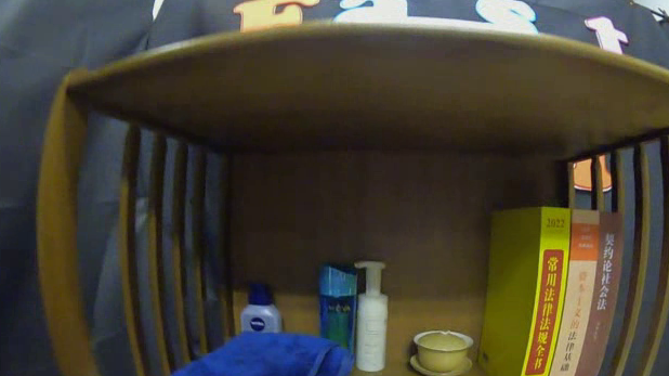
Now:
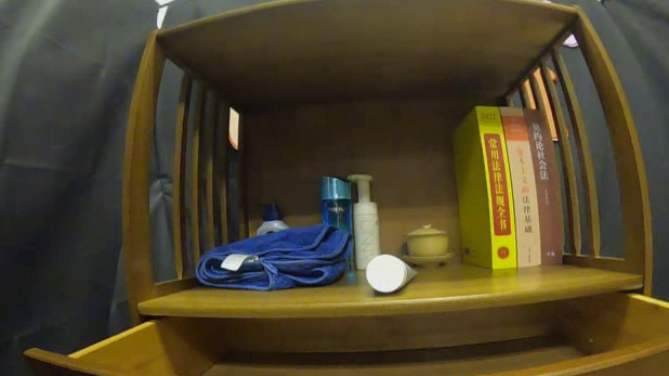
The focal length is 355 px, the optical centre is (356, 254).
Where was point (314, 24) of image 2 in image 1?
[322, 66]
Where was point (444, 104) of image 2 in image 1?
[489, 165]
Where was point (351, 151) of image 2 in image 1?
[363, 219]
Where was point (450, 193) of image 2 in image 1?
[479, 284]
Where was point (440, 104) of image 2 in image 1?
[483, 164]
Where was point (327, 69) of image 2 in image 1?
[340, 120]
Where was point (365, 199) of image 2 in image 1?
[374, 293]
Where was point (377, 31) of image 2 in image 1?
[424, 84]
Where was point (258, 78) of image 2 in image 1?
[245, 123]
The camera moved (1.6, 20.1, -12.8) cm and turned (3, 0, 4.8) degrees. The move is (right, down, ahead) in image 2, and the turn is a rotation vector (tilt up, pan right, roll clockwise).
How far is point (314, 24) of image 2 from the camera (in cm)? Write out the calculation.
Same point in image 1: (322, 66)
Lens distortion: too large to triangulate
Depth ≈ 37.9 cm
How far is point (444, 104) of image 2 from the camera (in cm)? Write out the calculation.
Same point in image 1: (489, 165)
Lens distortion: too large to triangulate
Depth ≈ 65.4 cm
